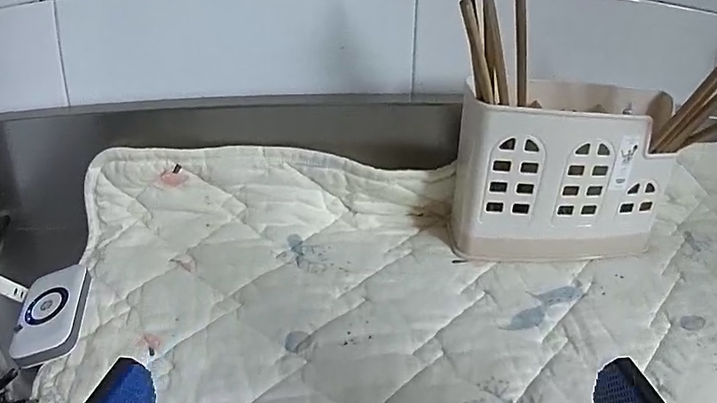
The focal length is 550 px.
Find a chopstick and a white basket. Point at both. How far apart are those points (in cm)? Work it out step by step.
Chopstick: pixel (697, 137), depth: about 39.3 cm
White basket: pixel (563, 181), depth: about 42.1 cm
Difference across the image: about 12.0 cm
Depth difference = 42.1 - 39.3 = 2.8 cm
Straight-line distance = sqrt(difference across the image^2 + depth difference^2) = sqrt(12.0^2 + 2.8^2) = 12.3 cm
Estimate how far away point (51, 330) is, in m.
0.34
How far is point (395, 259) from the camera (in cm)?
45.5
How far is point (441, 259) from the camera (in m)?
0.46
